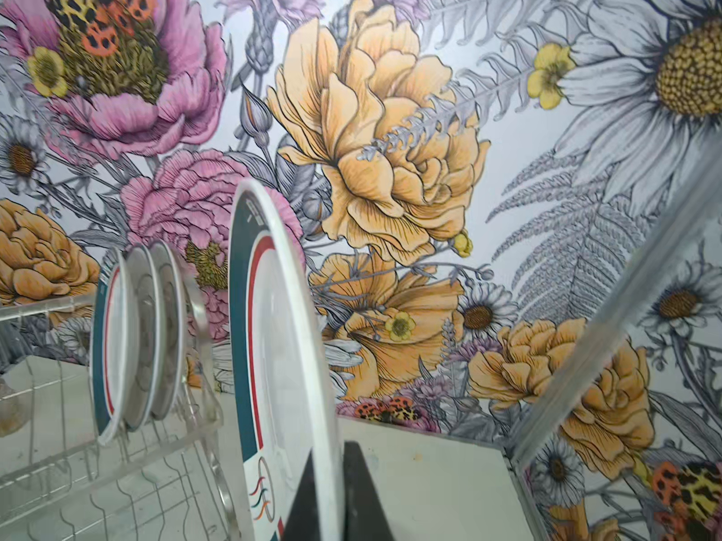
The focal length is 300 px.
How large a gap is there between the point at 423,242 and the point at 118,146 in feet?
1.679

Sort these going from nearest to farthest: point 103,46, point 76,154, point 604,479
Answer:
point 103,46
point 76,154
point 604,479

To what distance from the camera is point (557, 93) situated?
434mm

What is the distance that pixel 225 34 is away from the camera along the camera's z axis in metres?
0.406

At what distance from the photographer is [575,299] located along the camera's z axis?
564 millimetres

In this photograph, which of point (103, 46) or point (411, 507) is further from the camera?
point (411, 507)

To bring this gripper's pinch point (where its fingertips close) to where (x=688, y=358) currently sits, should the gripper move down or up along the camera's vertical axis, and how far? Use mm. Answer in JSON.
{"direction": "down", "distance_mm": 61}

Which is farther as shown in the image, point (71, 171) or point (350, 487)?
point (71, 171)

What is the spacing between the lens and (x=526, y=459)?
2.315 ft

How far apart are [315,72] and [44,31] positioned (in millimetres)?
377

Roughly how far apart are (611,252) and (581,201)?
103 mm

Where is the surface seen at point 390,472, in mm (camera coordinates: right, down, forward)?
(59, 390, 619)

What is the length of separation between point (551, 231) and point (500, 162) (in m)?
0.140

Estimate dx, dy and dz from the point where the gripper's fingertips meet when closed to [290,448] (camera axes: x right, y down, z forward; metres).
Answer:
(-0.029, 0.032, 0.059)

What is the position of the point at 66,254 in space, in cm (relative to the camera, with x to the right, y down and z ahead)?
(-55.7, -2.8, 52.7)

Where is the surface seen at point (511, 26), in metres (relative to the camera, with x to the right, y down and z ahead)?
(0.183, -0.280, 0.404)

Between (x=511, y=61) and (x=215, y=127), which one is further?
(x=215, y=127)

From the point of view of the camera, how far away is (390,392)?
2.200 ft

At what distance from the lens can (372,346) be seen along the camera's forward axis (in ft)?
2.028

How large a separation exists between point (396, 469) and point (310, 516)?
66.3 centimetres

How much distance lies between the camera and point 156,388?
25.4 cm

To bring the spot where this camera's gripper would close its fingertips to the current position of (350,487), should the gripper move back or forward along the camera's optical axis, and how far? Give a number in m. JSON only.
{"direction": "back", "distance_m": 0.022}

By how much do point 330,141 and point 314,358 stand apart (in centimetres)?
43.5

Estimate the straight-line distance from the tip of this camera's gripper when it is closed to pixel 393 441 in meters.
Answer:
0.669

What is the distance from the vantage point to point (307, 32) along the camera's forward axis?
1.332 feet

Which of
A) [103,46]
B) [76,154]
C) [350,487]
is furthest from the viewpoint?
[76,154]

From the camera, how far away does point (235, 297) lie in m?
0.201
